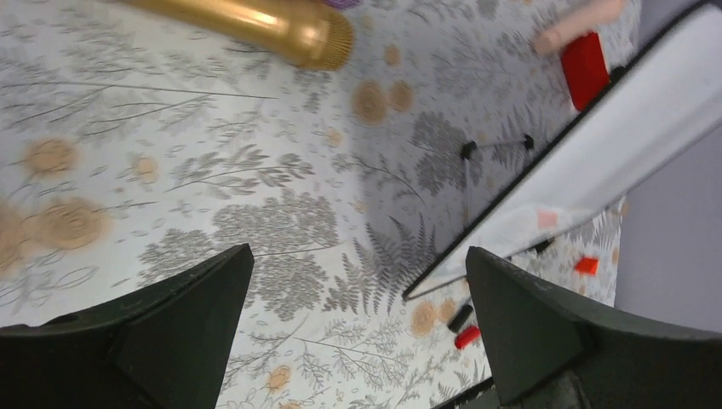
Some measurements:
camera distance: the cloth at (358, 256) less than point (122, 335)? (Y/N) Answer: N
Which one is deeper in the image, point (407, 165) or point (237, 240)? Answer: point (407, 165)
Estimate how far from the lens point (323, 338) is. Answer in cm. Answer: approximately 32.3 cm
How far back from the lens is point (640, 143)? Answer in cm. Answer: approximately 31.2 cm
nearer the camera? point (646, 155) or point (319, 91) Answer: point (319, 91)
